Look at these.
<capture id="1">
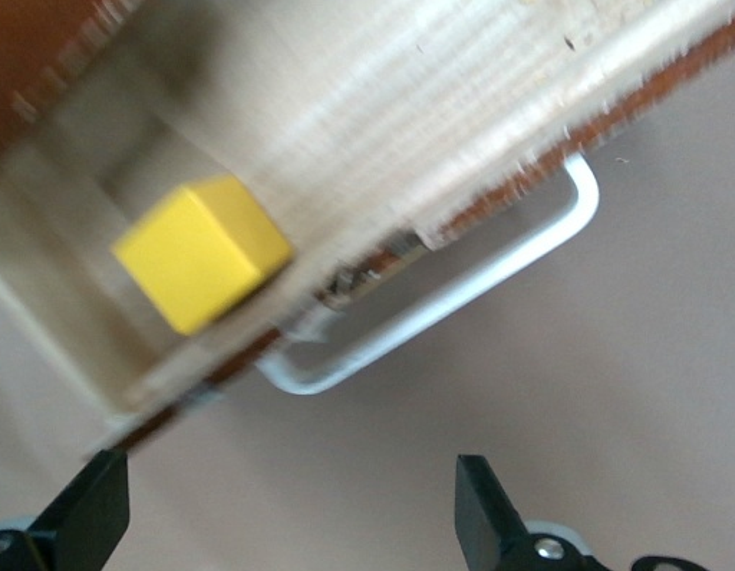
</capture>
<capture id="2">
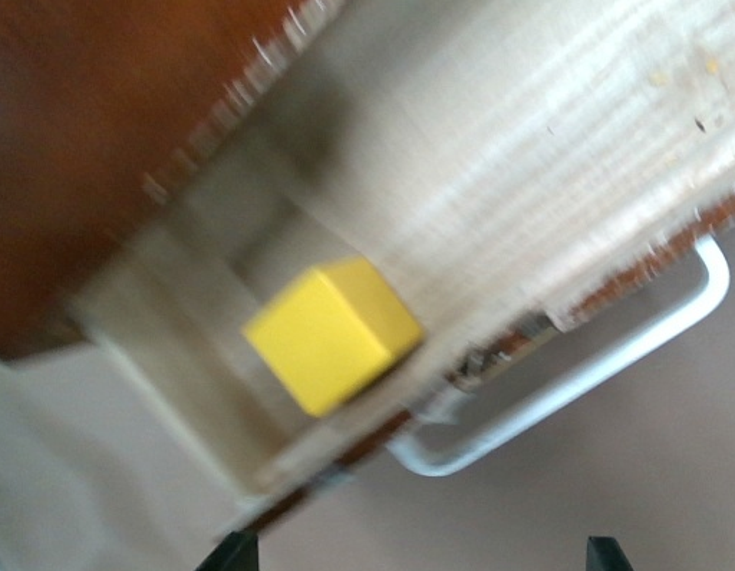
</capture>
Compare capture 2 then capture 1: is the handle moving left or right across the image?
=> left
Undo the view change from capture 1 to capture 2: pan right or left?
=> right
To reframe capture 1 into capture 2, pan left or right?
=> left
